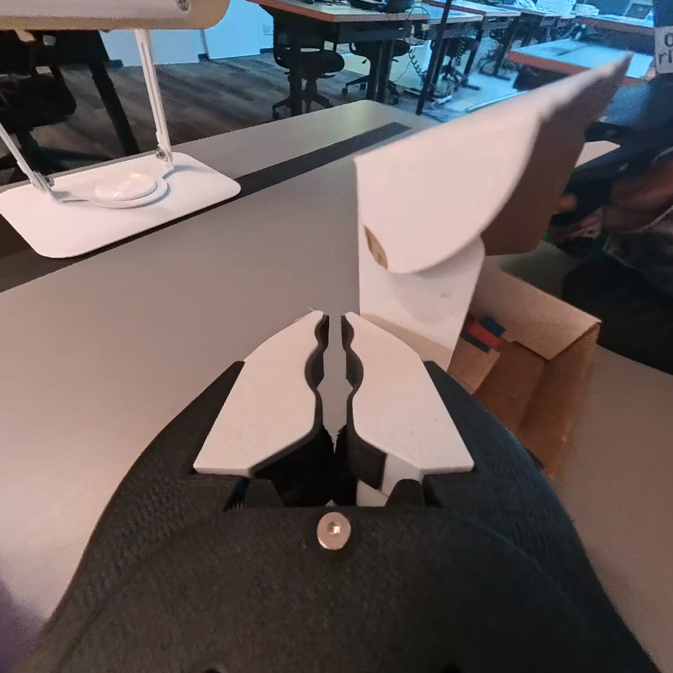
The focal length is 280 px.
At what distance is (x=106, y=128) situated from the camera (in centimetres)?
219.2

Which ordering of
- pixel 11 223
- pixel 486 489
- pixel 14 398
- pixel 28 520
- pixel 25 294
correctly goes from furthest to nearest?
pixel 11 223 > pixel 25 294 > pixel 14 398 > pixel 28 520 > pixel 486 489

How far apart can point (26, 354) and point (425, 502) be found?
284 millimetres

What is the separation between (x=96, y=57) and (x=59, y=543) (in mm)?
1638

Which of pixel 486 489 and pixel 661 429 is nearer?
pixel 486 489

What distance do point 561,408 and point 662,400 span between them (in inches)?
5.61

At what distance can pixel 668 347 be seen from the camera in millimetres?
241

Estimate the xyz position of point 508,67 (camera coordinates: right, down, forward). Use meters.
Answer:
(2.885, -4.514, 4.738)

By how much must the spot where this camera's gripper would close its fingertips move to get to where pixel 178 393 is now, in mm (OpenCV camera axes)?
(-110, 50, 54)

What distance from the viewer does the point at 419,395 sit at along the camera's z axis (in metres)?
0.08

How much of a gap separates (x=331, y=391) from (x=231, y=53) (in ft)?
18.66

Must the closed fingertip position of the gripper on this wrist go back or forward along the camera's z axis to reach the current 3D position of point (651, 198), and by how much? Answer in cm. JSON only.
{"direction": "forward", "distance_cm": 7.0}

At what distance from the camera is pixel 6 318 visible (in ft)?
0.73

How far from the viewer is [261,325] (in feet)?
0.79

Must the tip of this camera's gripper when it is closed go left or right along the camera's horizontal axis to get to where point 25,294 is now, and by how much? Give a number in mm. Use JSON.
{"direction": "left", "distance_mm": 262}

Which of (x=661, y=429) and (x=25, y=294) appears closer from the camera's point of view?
(x=661, y=429)

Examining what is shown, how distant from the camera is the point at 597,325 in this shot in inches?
8.04

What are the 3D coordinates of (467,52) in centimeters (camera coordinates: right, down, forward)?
(179.5, -389.4, 387.0)

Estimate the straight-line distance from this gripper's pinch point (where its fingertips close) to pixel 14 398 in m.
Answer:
0.22

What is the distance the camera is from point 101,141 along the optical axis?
6.753 ft

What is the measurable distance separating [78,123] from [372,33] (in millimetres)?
2321

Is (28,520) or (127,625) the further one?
(28,520)

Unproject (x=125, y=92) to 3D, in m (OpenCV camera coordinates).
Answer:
(-2.060, -2.382, 2.755)

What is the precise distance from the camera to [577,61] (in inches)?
49.26

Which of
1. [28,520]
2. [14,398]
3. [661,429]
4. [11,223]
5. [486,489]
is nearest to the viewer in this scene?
[486,489]

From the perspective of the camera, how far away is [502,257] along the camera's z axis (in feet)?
1.10

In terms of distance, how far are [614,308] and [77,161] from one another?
249.6cm
